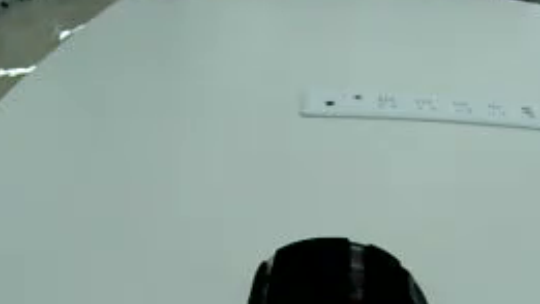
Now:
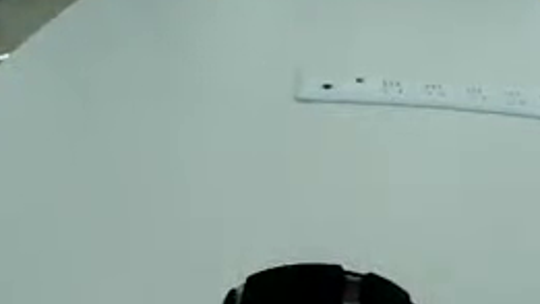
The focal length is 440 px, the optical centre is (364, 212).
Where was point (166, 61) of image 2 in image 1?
[182, 79]
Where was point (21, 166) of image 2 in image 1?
[54, 172]
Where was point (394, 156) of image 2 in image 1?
[389, 162]
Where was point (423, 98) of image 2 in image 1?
[414, 111]
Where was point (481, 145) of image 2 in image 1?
[465, 152]
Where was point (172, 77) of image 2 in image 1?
[189, 94]
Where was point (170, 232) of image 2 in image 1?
[198, 227]
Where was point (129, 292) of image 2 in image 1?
[164, 277]
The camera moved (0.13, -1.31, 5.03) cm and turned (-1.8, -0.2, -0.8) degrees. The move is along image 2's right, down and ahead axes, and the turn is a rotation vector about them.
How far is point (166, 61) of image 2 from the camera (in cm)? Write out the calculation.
Match in image 1: (182, 79)
Lens distortion: too large to triangulate
Estimated depth ≈ 43.0 cm
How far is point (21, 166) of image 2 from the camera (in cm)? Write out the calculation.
Match in image 1: (54, 172)
Lens distortion: too large to triangulate
Estimated depth ≈ 29.4 cm
